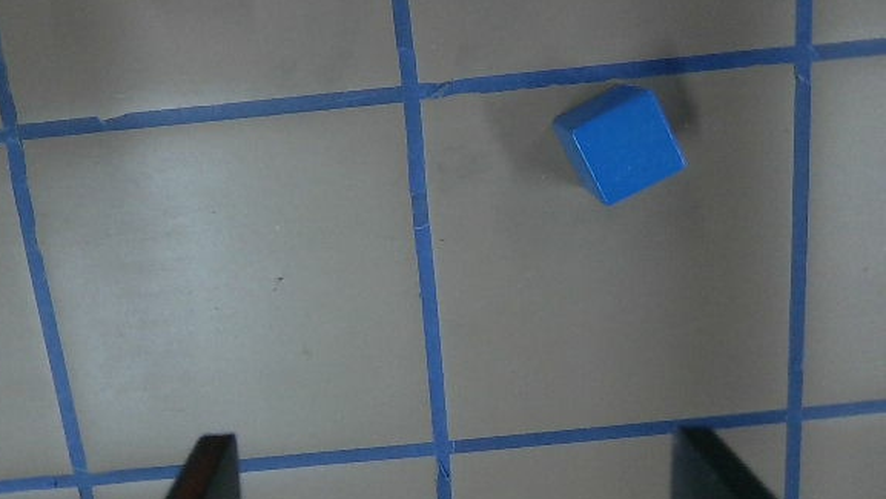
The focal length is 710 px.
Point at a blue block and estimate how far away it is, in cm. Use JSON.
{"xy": [621, 146], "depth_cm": 38.6}
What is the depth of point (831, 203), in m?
0.448
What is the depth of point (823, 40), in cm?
42.7
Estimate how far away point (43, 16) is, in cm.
42.2
